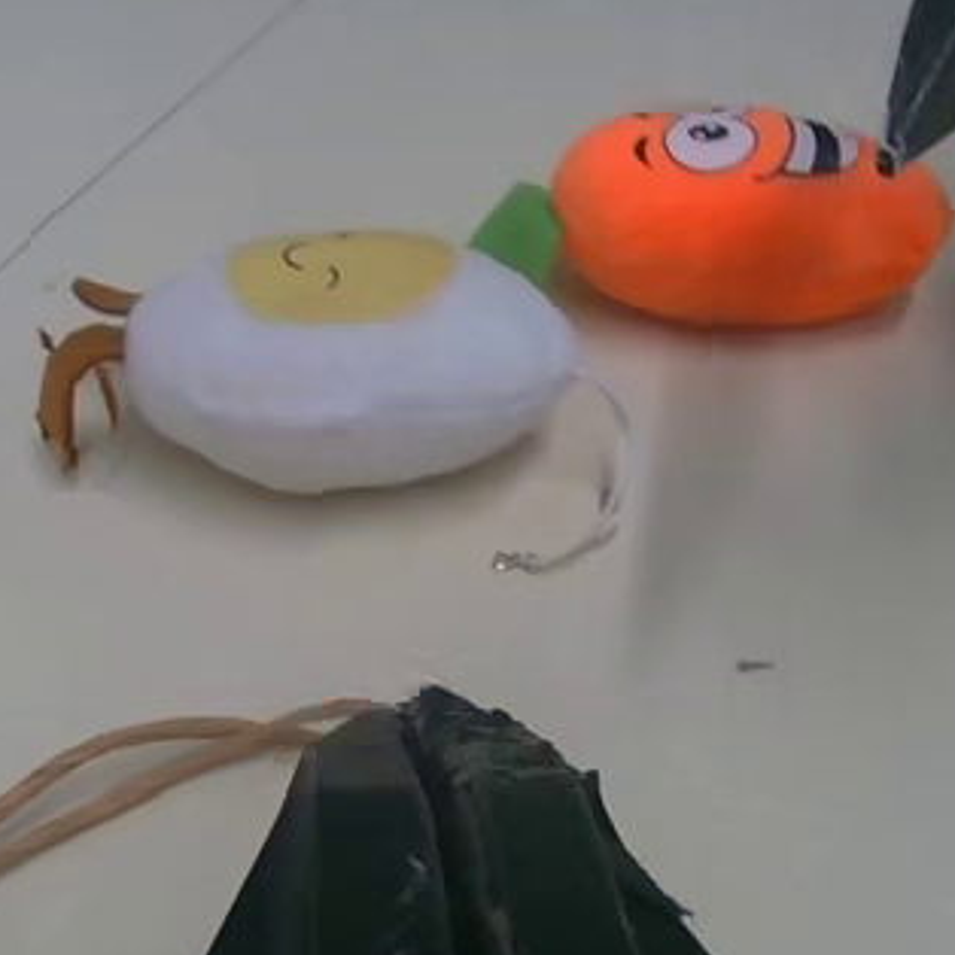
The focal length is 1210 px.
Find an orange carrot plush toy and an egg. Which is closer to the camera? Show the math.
Orange carrot plush toy: pixel (770, 220), depth ≈ 26.3 cm
Egg: pixel (326, 360), depth ≈ 22.5 cm
Compare the depths: 22.5 < 26.3
Answer: egg
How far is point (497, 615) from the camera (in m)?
0.23
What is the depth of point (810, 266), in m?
0.27
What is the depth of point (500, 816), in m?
0.07
